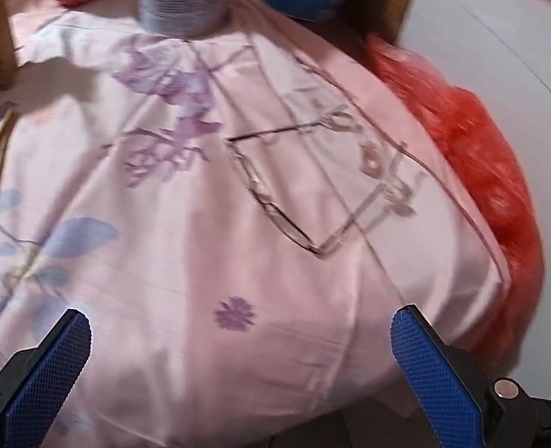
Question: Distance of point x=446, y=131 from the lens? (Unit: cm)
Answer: I'd say 35.6 cm.

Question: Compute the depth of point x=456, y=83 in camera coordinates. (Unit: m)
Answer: Its depth is about 0.350 m.

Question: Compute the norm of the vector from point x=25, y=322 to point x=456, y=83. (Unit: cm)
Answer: About 46.7 cm apart.

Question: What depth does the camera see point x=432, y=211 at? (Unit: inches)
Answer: It's 12.3 in away.

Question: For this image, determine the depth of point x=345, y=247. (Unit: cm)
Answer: 28.7 cm from the camera.

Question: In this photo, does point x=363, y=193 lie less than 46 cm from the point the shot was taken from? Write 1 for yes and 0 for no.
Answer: 1

